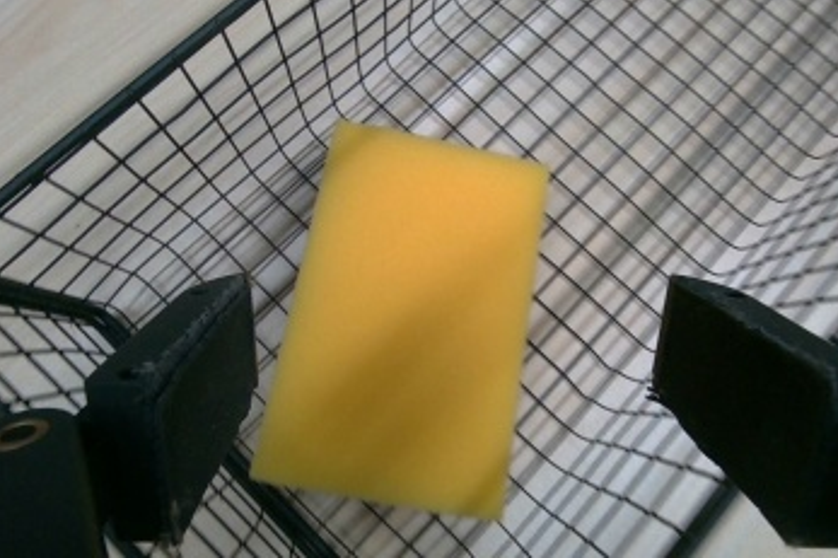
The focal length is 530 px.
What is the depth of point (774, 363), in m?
0.070
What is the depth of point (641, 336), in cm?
18.5
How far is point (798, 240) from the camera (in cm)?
19.6
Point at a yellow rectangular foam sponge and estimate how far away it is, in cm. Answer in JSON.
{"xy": [406, 324], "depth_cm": 14.7}
